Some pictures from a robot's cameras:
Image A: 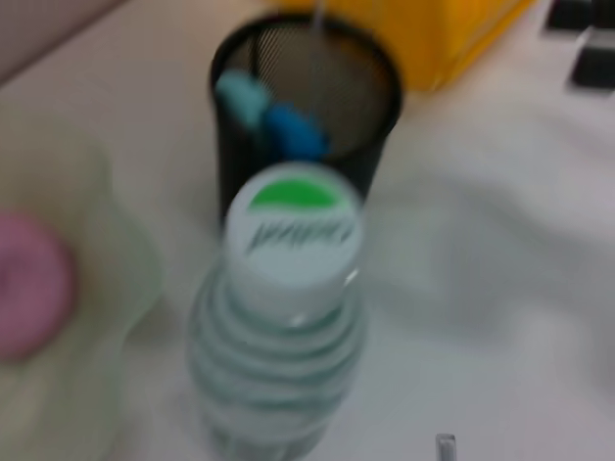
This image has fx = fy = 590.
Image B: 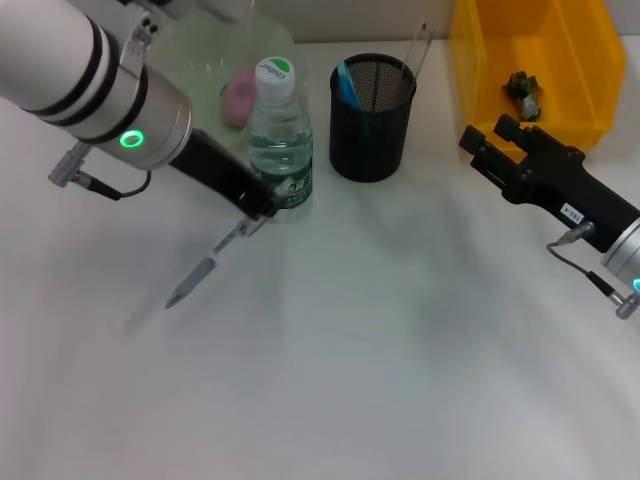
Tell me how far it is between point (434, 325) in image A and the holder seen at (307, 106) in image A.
approximately 13.7 centimeters

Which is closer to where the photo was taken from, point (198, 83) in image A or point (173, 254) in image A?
point (173, 254) in image A

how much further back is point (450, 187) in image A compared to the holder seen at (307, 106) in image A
approximately 6.0 centimeters

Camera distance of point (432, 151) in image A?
approximately 38.7 centimeters

